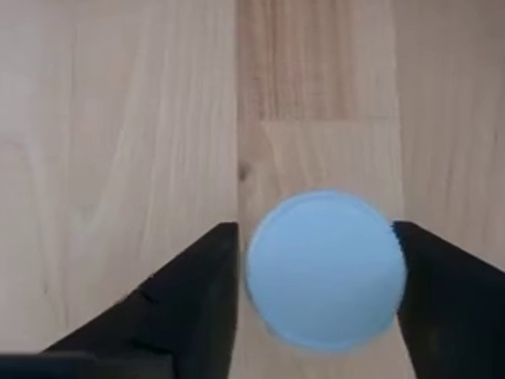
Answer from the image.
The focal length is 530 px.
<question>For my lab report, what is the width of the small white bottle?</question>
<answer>about 2.7 cm</answer>
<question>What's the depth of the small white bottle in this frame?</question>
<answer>about 8.8 cm</answer>
